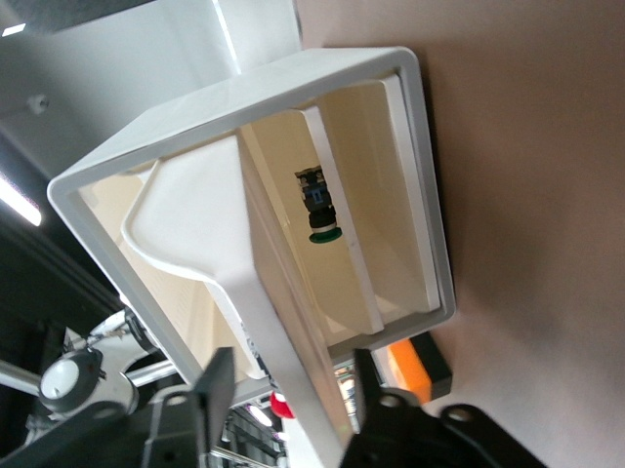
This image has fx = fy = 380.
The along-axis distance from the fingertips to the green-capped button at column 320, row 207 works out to 24.1 centimeters.
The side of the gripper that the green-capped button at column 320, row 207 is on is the right.
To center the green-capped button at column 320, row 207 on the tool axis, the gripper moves 1.5 centimeters right and 7.4 centimeters up.
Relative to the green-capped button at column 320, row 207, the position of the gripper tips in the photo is lower.
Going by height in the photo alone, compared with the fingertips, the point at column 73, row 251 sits higher.
